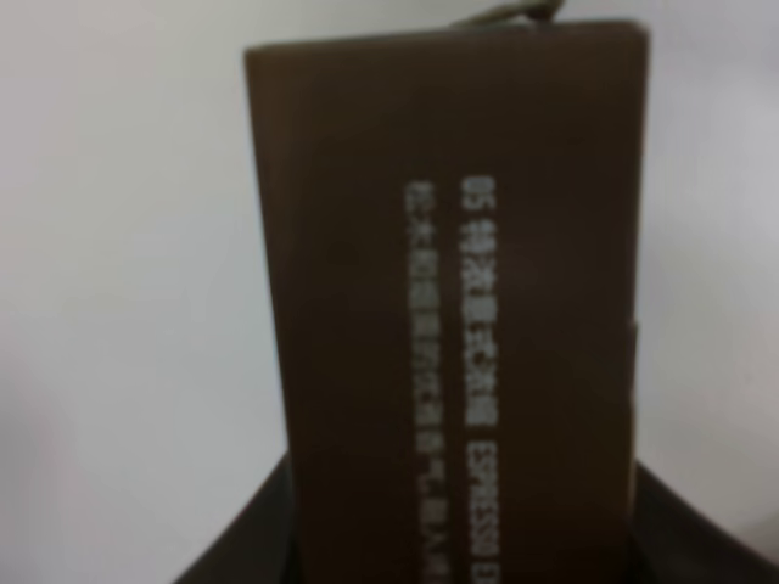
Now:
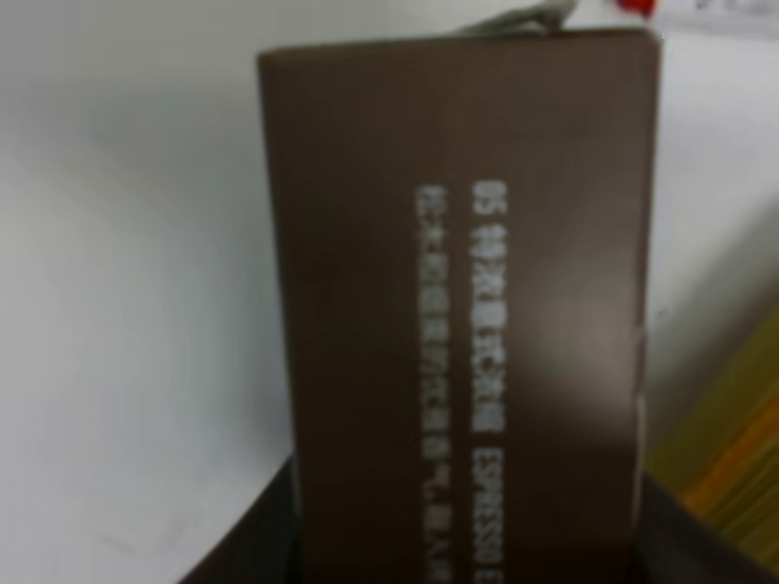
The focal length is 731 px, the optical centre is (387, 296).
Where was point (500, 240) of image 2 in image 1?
moved
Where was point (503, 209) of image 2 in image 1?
moved
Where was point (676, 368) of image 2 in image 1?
out of view
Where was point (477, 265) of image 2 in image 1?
moved
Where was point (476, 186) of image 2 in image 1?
moved
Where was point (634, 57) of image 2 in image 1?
on the gripper
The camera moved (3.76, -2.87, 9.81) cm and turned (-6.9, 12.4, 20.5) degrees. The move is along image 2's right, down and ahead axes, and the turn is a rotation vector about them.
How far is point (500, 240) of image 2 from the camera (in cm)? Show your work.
Match in image 1: it moved, so can't triangulate
Estimated depth: about 7.3 cm
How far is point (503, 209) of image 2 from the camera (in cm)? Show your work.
Match in image 1: it moved, so can't triangulate
Estimated depth: about 7.2 cm
